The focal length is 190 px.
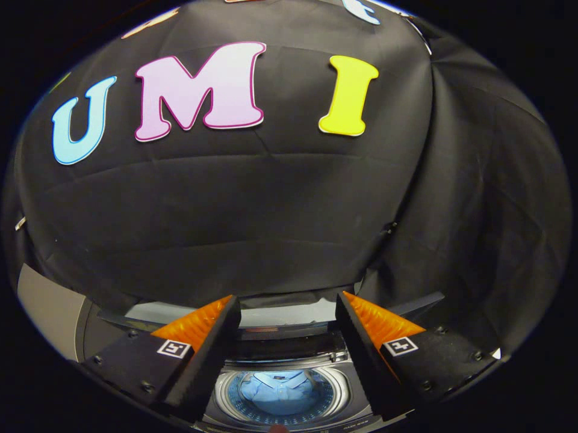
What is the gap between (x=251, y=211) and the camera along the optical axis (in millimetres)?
628

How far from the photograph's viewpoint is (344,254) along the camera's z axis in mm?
859

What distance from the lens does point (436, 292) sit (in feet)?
1.810

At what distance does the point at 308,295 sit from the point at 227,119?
1.070 m

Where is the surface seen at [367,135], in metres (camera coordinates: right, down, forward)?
(0.250, -0.298, 0.533)

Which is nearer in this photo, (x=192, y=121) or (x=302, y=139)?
(x=192, y=121)

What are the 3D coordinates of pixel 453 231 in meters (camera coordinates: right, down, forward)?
(0.577, 0.057, 0.494)

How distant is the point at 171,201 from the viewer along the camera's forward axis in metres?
0.539

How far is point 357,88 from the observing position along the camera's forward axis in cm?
42.3

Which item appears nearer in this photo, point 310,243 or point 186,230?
point 186,230

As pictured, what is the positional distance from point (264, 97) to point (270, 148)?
0.174 metres

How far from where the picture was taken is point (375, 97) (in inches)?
17.49

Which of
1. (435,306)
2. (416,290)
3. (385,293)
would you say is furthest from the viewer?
(385,293)

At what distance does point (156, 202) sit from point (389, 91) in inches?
34.12

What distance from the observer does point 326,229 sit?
0.740m

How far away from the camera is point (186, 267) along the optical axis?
71.5 centimetres

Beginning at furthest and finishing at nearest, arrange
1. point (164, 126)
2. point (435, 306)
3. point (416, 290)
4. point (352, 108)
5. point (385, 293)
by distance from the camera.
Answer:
point (385, 293), point (416, 290), point (435, 306), point (352, 108), point (164, 126)

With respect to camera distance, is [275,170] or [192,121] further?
[275,170]

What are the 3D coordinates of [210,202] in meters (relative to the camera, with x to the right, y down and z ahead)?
(-0.248, -0.052, 0.577)

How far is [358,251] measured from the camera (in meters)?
0.862

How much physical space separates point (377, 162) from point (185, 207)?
67.0cm

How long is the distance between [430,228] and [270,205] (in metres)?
0.606

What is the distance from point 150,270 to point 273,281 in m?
0.601
